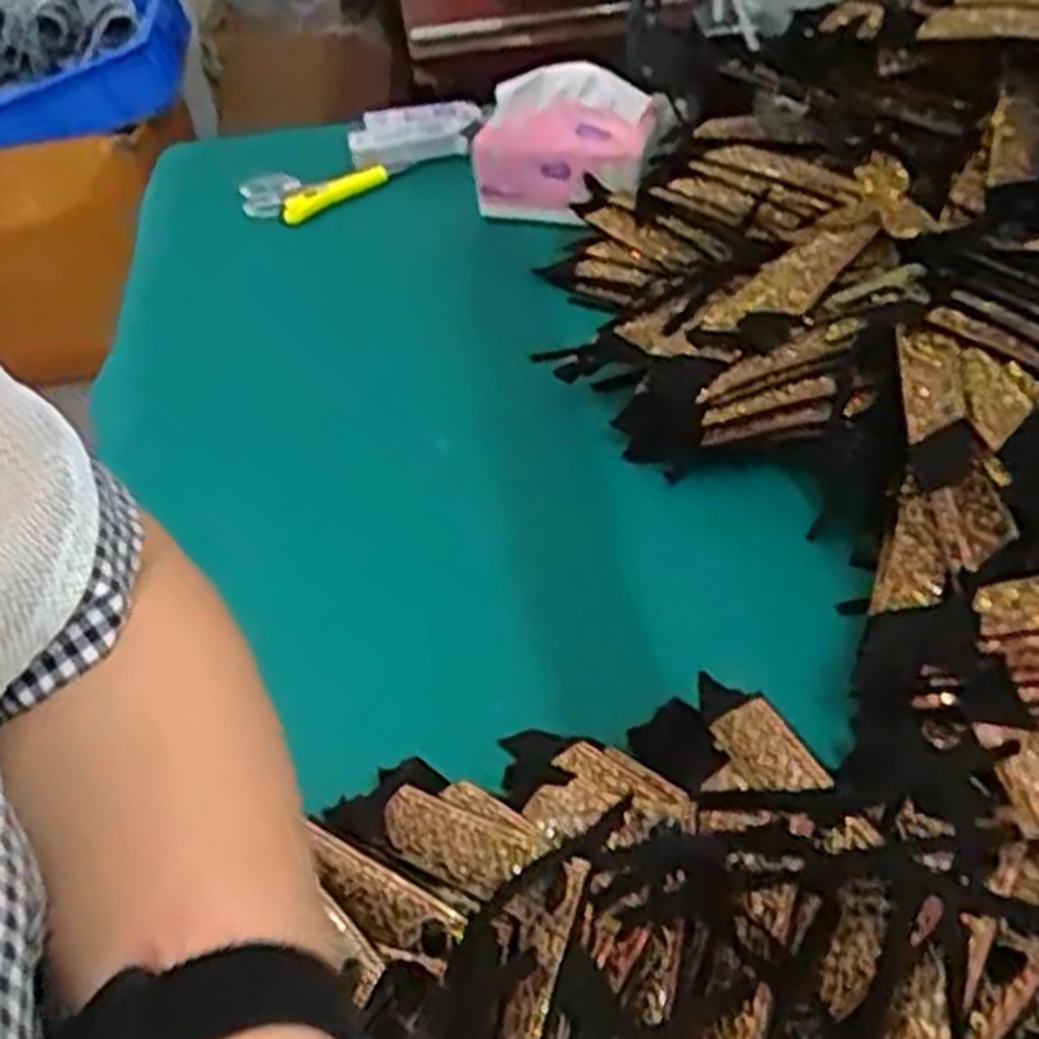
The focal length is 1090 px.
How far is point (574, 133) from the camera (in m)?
0.902
